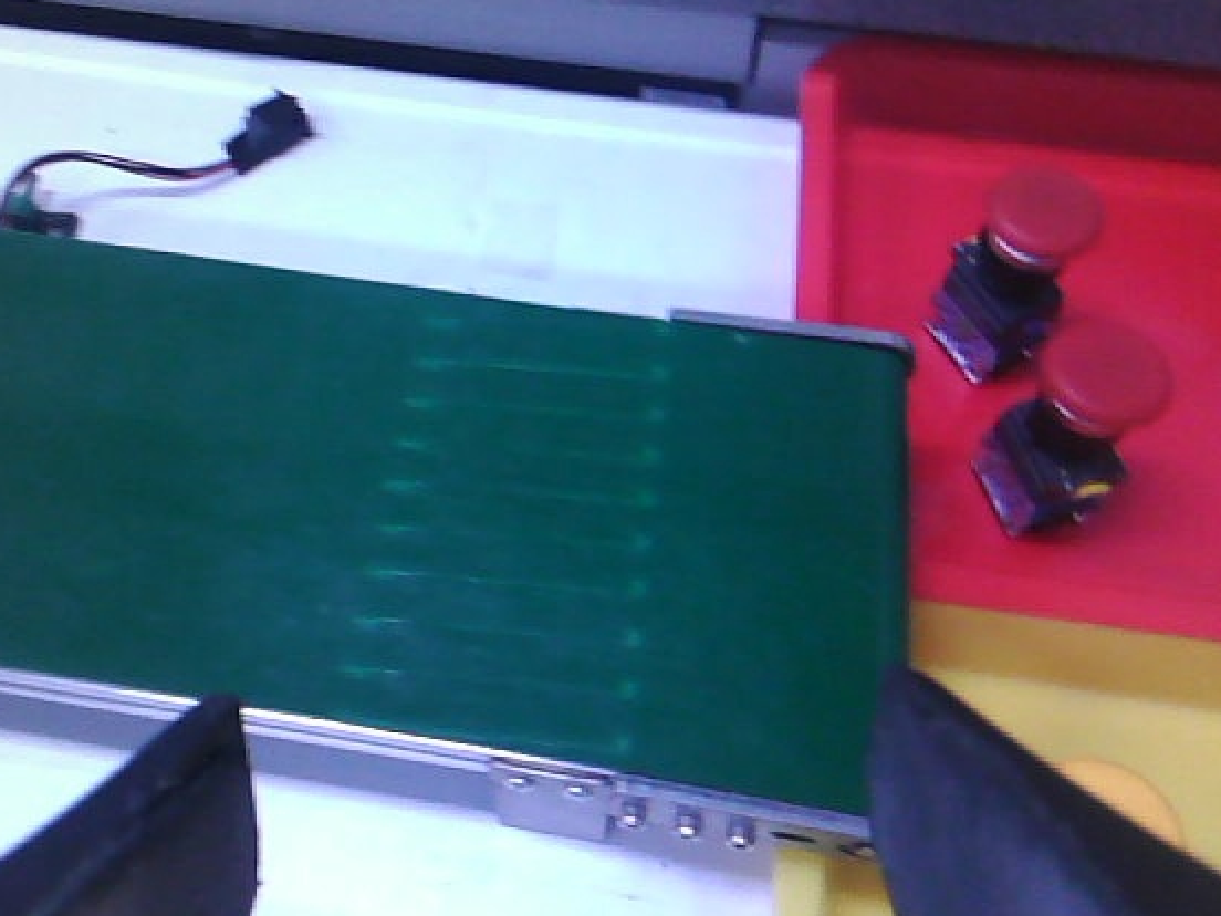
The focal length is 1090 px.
Question: Could the gripper sweep through the whole right half of the photo and hit the part of the yellow tray near (1169,706)?
Answer: yes

Question: If a printed copy of the photo were rotated by 180 degrees twice, where would the yellow tray near (1169,706) be, left or right?
Answer: right

